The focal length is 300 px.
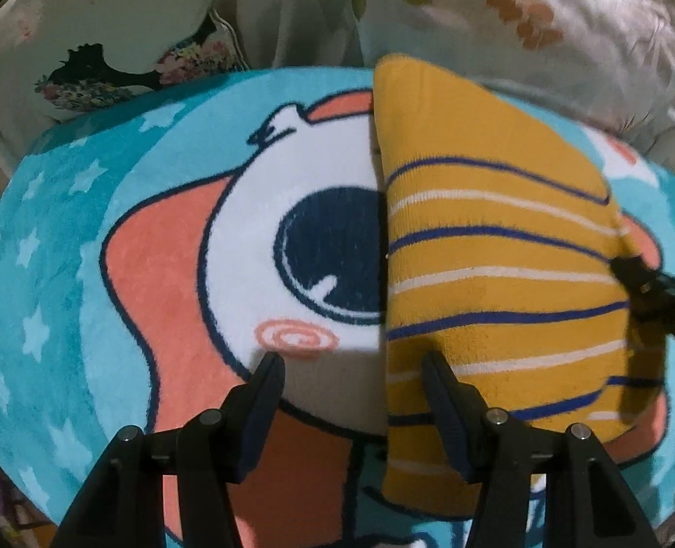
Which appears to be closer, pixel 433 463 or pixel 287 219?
pixel 433 463

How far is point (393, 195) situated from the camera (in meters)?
0.152

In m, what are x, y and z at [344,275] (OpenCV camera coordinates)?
(0.004, 0.001, 0.177)

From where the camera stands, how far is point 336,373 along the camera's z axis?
157 mm

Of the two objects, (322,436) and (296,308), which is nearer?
(322,436)

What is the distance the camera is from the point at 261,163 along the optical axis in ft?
0.689

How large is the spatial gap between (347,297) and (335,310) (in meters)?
0.011

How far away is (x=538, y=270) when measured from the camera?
121mm

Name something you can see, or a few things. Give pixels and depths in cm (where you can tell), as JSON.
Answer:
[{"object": "round cartoon rug", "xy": [65, 245]}, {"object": "folded yellow garment", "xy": [495, 255], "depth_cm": 12.2}]

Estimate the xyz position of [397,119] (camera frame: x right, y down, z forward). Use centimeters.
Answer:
(3.6, -9.7, 16.7)

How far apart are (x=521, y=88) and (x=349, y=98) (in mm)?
191

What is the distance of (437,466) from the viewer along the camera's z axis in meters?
0.094

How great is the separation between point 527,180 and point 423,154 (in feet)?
0.210

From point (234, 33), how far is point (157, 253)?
27.3 cm

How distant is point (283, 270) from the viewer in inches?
7.04

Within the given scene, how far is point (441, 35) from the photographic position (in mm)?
206

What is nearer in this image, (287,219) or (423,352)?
(423,352)

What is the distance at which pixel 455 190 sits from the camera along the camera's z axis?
13.7 centimetres
